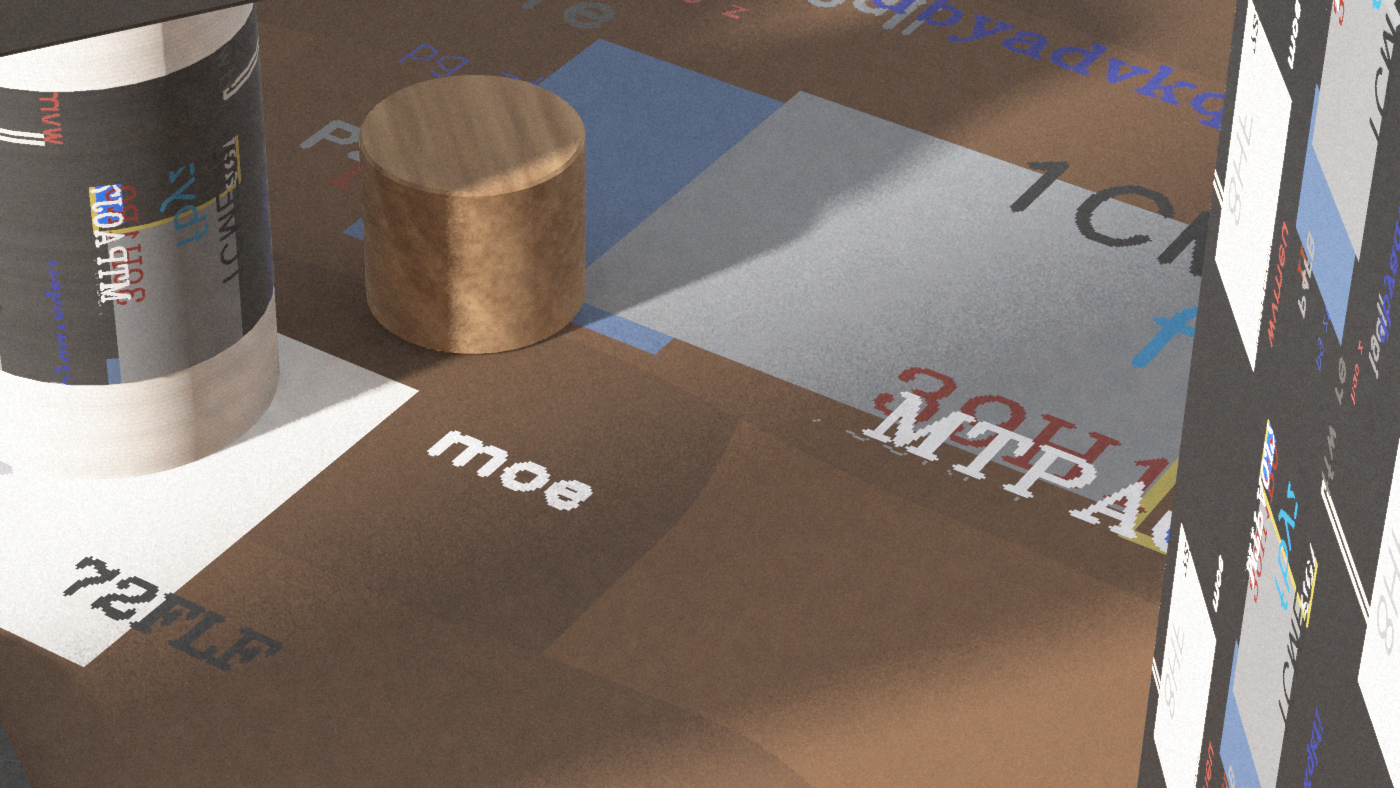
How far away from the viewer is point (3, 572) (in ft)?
1.42

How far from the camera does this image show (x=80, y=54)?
410 millimetres

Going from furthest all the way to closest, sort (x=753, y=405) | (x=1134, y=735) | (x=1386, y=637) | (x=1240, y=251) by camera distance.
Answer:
(x=753, y=405) → (x=1134, y=735) → (x=1240, y=251) → (x=1386, y=637)

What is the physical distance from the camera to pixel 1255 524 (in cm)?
27.7

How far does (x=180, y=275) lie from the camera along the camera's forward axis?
433mm

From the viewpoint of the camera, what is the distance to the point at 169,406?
1.453ft

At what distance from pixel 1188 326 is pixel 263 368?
127 mm

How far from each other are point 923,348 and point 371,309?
0.08m

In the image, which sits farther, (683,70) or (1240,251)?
(683,70)

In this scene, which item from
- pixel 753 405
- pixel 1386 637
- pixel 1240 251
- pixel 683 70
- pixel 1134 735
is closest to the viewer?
pixel 1386 637

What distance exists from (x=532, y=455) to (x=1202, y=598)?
16.8cm

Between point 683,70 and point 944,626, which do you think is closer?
point 944,626

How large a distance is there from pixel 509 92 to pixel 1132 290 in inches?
3.60

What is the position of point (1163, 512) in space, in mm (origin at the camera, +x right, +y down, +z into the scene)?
(60, 15, 445)

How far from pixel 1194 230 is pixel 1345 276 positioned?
25.3cm

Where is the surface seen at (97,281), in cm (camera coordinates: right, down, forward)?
(-7.5, -1.4, 42.8)

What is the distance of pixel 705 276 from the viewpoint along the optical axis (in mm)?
487

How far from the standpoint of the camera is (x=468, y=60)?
0.53m

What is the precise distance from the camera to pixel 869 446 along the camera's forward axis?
1.494 ft

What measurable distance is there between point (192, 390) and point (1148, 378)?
12.8cm

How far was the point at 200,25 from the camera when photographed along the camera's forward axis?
416 millimetres

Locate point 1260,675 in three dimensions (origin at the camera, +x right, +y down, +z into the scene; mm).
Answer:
(45, 23, 277)
